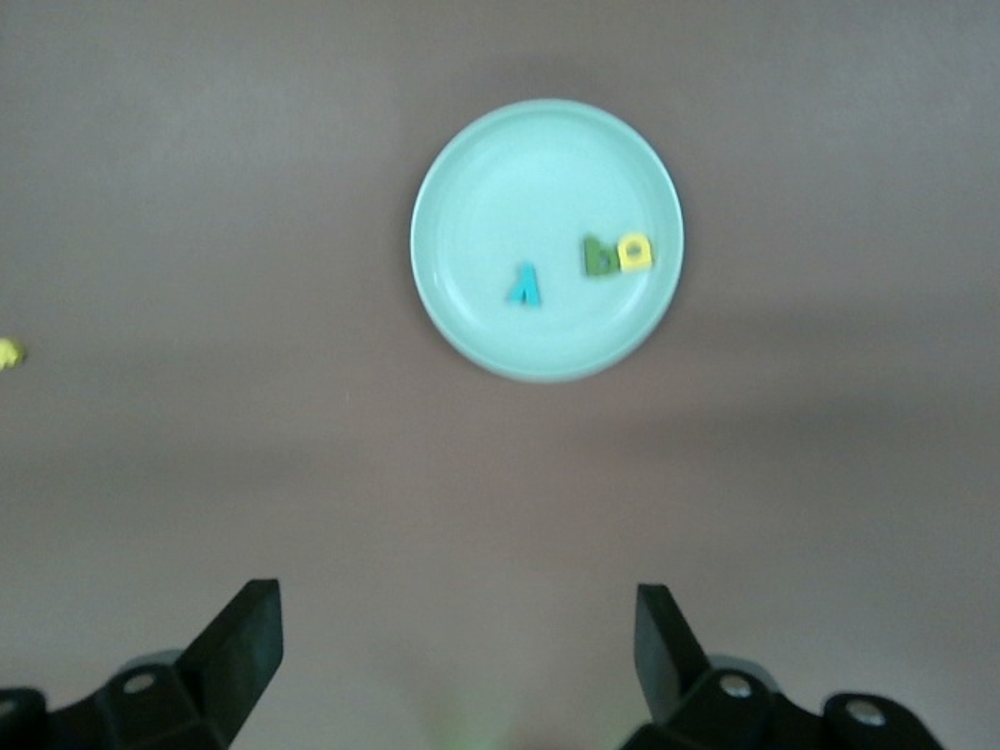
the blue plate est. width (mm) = 196
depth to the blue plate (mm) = 442
